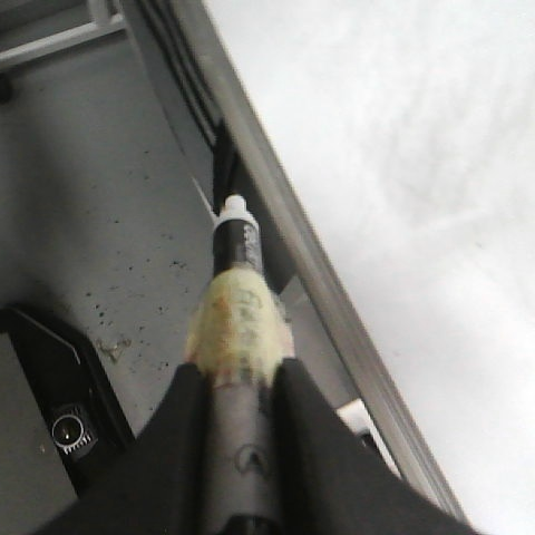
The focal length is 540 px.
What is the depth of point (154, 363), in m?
1.07
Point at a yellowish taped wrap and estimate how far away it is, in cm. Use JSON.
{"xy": [240, 340], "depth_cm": 11.6}
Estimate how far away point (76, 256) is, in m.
1.12
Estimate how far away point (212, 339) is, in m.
0.12
